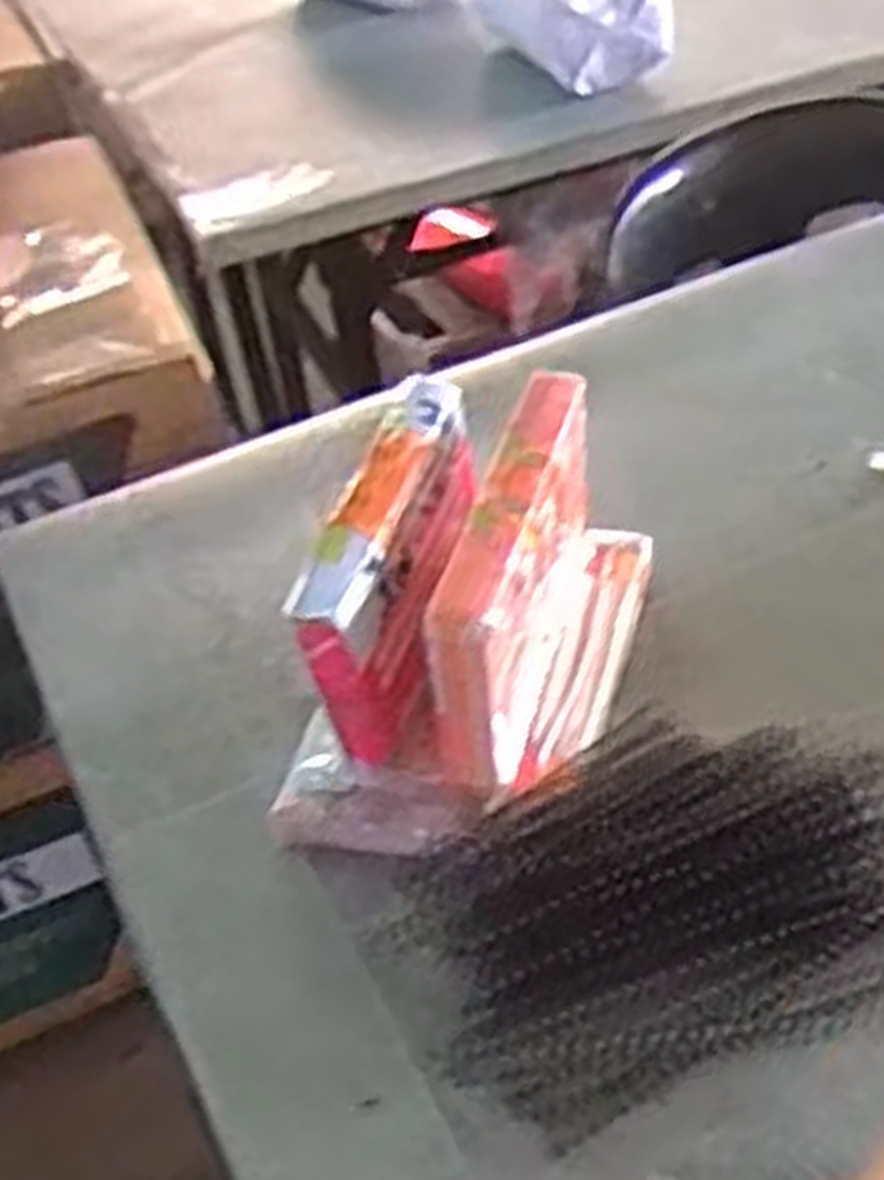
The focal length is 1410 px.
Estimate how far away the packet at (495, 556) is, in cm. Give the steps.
Endpoints: (561, 370), (448, 779)
Actual span: about 16.9 cm
Apparent span = sqrt((561 - 448)^2 + (779 - 370)^2) = 424 px
Depth = focal length * actual span / apparent span = 1410 * 16.9 / 424 = 56.2 cm
